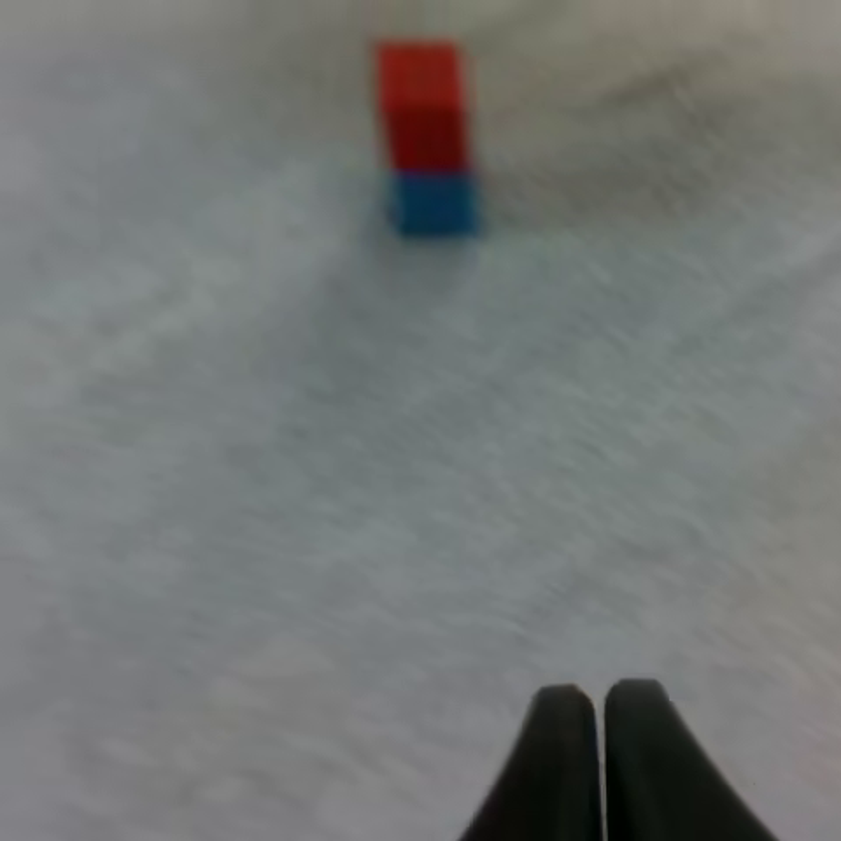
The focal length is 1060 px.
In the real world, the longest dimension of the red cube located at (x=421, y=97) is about 5.7 centimetres.
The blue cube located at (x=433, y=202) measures 4.0 centimetres across.
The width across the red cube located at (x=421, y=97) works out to 3.9 centimetres.
